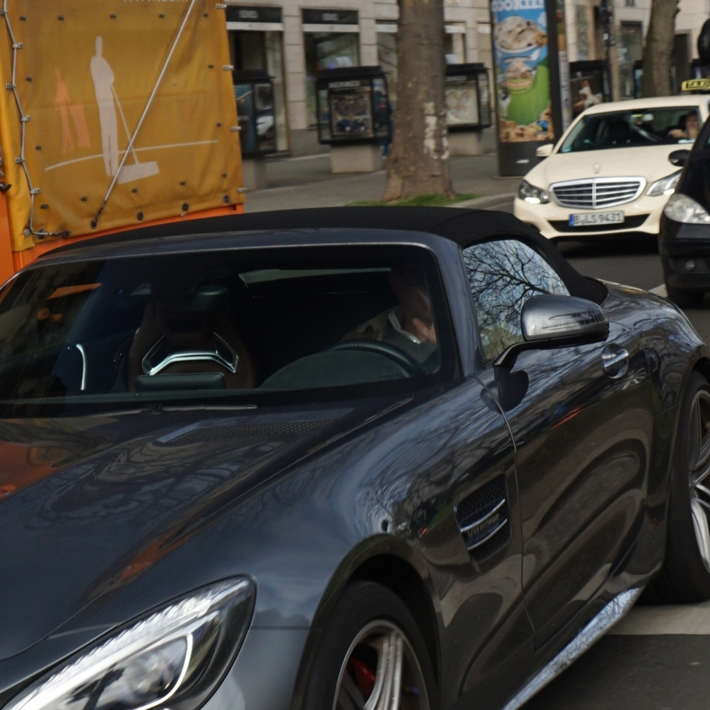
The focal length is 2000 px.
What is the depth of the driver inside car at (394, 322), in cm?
484.8
